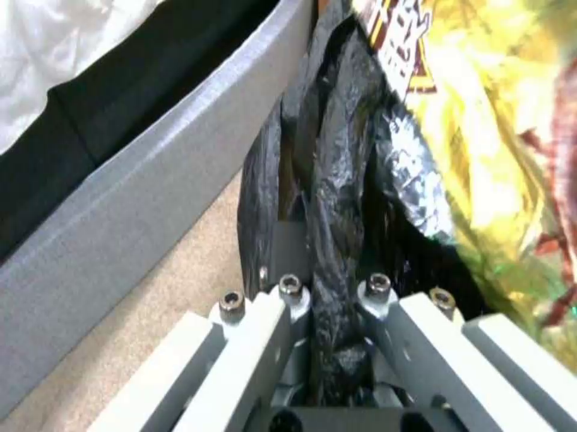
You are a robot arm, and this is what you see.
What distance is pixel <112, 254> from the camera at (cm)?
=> 49.2 centimeters
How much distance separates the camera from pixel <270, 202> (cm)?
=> 13.1 centimeters
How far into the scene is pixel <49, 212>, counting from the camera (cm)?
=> 41.1 centimeters
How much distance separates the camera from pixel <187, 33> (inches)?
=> 20.2 inches
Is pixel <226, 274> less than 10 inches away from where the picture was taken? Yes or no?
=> no
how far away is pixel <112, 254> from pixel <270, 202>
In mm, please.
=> 464 millimeters
